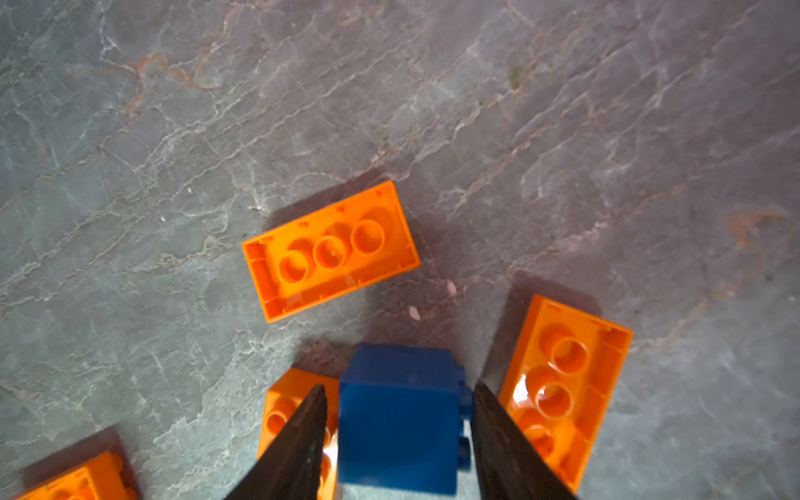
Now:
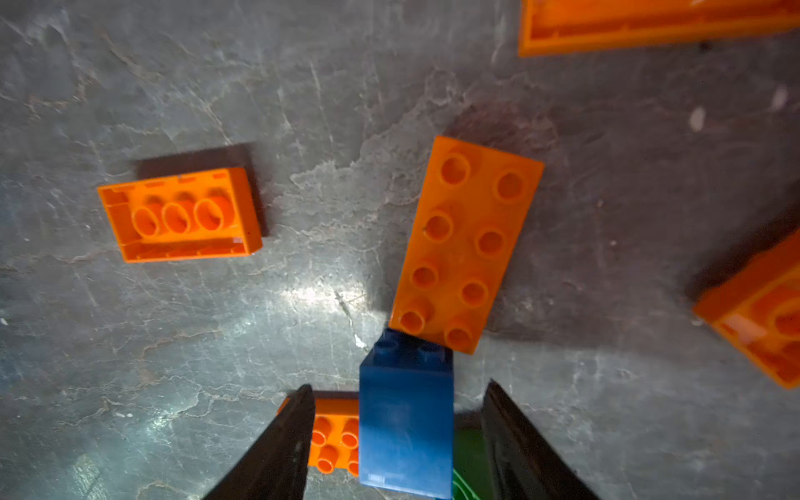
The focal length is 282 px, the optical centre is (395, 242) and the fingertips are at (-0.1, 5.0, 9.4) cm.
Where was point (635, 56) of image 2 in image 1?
[357, 290]
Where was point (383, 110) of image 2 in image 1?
[210, 369]
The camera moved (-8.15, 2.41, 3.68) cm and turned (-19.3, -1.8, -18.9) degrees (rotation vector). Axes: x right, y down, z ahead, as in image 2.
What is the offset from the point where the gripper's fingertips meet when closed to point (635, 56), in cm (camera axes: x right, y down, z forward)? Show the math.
Match in image 1: (357, 290)
Lens distortion: small
Without the rotation = (357, 290) rotated by (19.3, 1.8, 18.9) degrees = (368, 182)
Parallax in x = 368 - 635 = -267 px
Pixels from centre = 368 - 395 = -27 px
Depth = (focal length · move right - pixels from centre · move ahead) / parallax = (282 · (-8.15) - (-27) · 3.68) / (-267) = (-2298.3 - (-99.36)) / (-267) = -2198.94 / (-267) = 8.2 cm
Right of the camera ≈ 7.1 cm
Down from the camera ≈ -5.1 cm
From the fingertips = (right, down, depth) - fingertips = (7.1, -5.1, 8.2) - (-0.1, 5.0, 9.4) = (7.2, -10.1, -1.2) cm
Would the fingertips close on that exact spot? no
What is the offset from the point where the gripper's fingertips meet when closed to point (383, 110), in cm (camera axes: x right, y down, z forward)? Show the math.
Match in image 1: (210, 369)
Lens distortion: small
Without the rotation = (210, 369) rotated by (19.3, 1.8, 18.9) degrees = (218, 208)
Parallax in x = 218 - 383 = -165 px
Pixels from centre = 218 - 395 = -177 px
Depth = (focal length · move right - pixels from centre · move ahead) / parallax = (282 · (-8.15) - (-177) · 3.68) / (-165) = (-2298.3 - (-651.36)) / (-165) = -1646.94 / (-165) = 10.0 cm
Right of the camera ≈ -0.4 cm
Down from the camera ≈ -4.4 cm
From the fingertips = (right, down, depth) - fingertips = (-0.4, -4.4, 10.0) - (-0.1, 5.0, 9.4) = (-0.3, -9.4, 0.6) cm
Would the fingertips close on that exact spot? no
